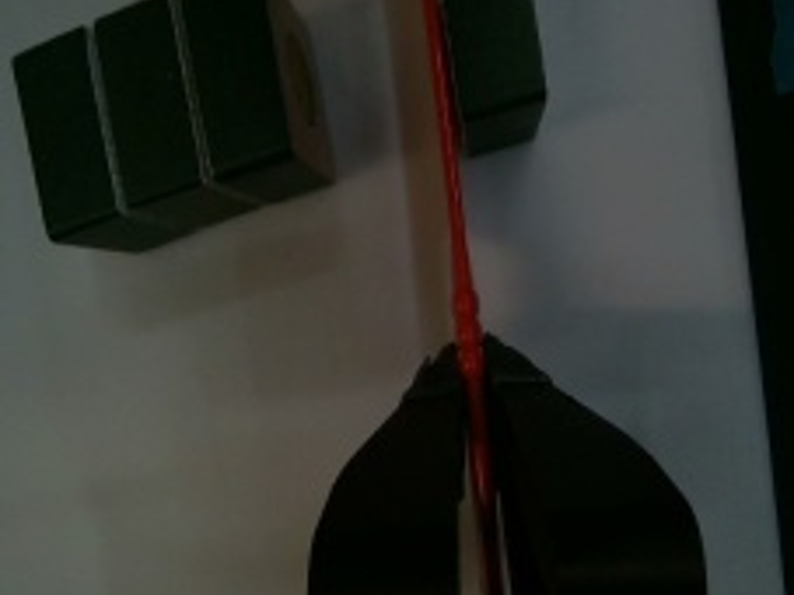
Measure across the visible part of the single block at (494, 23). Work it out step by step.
Actual size ≈ 2.1 cm
Endpoints: (445, 30), (535, 18)
Apparent size = √((535 − 445)² + (30 − 18)²) = 91 px
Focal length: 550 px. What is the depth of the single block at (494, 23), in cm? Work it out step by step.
Distance = focal length × actual size / apparent size = 550 × 2.1 / 91 = 12.7 cm
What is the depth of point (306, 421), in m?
0.171
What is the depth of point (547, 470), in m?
0.084
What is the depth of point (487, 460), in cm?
11.3
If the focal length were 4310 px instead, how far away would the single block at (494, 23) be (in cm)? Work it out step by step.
Distance = focal length × actual size / apparent size = 4310 × 2.1 / 91 = 99.5 cm
